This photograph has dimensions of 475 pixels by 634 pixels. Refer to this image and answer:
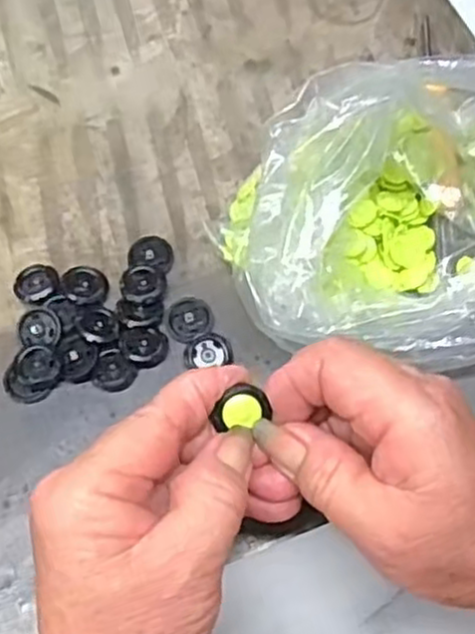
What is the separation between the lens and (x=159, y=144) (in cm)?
37.1

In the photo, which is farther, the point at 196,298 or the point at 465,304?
the point at 196,298

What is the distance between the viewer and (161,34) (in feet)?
1.309

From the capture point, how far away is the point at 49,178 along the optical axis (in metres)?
0.365

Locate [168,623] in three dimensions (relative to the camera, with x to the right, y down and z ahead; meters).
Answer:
(-0.019, 0.085, 0.204)

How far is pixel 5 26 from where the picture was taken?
0.400 m

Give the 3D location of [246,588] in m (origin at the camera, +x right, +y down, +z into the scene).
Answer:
(0.003, 0.104, 0.280)

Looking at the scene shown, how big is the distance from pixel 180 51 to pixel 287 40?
2.16 inches

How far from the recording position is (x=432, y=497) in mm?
218

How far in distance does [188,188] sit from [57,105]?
0.263 ft

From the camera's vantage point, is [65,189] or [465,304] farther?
[65,189]

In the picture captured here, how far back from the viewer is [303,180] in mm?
287

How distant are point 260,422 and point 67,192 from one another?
0.169 m

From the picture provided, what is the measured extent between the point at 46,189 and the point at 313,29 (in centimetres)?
16.1

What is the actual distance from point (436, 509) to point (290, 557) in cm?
8.6

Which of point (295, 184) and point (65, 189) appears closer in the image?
point (295, 184)

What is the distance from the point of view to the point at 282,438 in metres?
0.247

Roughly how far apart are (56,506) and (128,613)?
0.118 feet

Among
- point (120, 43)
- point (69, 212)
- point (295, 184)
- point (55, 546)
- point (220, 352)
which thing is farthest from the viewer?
point (120, 43)

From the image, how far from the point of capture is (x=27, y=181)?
0.365 meters

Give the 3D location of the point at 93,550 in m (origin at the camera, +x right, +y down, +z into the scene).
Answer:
(-0.040, 0.065, 0.208)

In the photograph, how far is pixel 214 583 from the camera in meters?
0.213

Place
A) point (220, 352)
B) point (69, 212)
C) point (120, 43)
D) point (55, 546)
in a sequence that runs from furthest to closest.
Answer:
point (120, 43) > point (69, 212) > point (220, 352) > point (55, 546)
